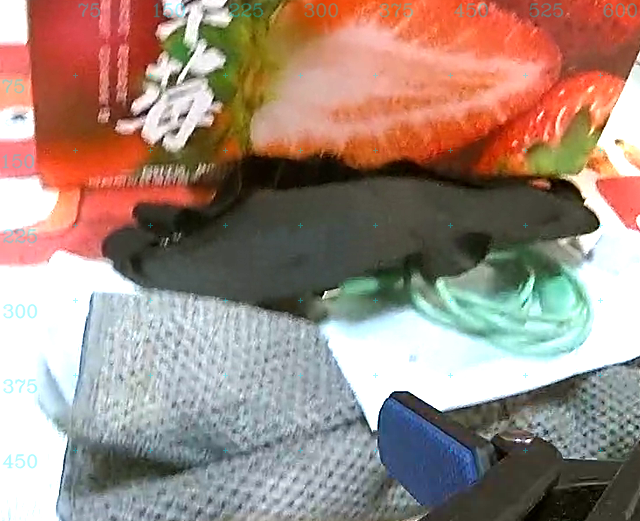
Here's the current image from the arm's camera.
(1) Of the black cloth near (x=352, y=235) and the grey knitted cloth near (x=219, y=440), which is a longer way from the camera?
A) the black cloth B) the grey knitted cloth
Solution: A) the black cloth
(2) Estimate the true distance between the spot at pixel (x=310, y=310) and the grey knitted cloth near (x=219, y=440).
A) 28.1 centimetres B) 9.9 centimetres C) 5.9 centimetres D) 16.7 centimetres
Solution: C) 5.9 centimetres
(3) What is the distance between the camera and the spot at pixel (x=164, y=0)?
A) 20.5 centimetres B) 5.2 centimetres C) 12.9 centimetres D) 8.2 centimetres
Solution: A) 20.5 centimetres
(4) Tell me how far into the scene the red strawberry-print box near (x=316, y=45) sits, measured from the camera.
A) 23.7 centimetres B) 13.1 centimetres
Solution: A) 23.7 centimetres
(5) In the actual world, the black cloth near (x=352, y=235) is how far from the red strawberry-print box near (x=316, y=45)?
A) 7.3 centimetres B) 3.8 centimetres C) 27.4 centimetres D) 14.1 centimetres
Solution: A) 7.3 centimetres
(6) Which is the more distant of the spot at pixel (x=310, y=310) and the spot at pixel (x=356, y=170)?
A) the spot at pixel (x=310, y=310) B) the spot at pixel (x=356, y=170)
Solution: B) the spot at pixel (x=356, y=170)
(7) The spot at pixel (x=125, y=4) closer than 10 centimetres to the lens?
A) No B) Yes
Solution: A) No
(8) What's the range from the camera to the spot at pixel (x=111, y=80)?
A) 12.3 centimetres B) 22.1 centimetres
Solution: B) 22.1 centimetres
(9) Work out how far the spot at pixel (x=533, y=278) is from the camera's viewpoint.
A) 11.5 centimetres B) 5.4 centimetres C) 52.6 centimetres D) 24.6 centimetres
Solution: D) 24.6 centimetres
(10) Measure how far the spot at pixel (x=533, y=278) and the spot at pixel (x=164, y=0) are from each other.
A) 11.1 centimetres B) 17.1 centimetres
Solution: B) 17.1 centimetres
